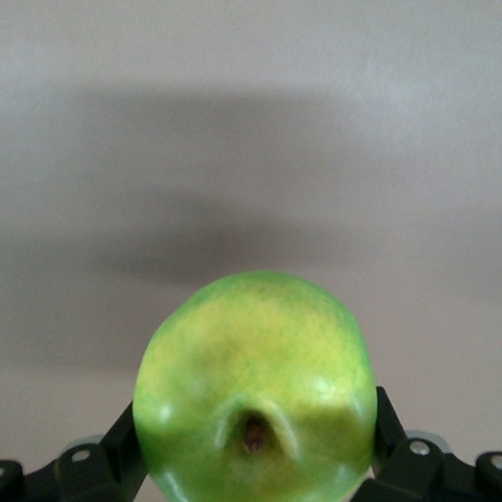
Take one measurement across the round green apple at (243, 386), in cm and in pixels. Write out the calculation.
Real span ~ 7.4 cm
Opposite edges: (136, 386), (374, 386)
Span in pixels = 374 - 136 = 238 px
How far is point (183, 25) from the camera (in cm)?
29.0
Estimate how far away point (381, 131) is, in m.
0.309
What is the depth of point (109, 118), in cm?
31.3
